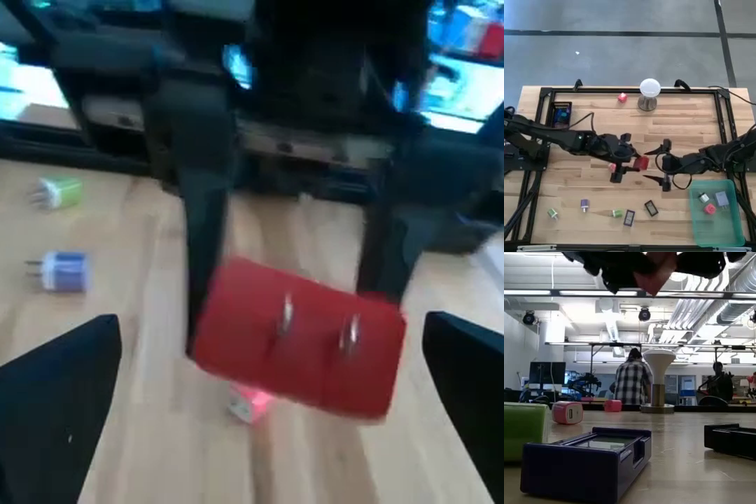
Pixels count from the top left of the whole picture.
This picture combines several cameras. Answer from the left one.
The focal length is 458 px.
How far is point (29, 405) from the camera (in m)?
0.068
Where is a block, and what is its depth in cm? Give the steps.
Pixel: (300, 336)
Edges: (201, 313), (398, 365)
Size in pixels = √((398 − 201)² + (365 − 313)²) = 204 px
Physical size ≈ 4.7 cm
Depth = focal length × physical size ÷ size in pixels = 458 × 4.7 ÷ 204 = 10.6 cm
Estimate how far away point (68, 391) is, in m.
0.079
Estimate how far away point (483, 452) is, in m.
0.086
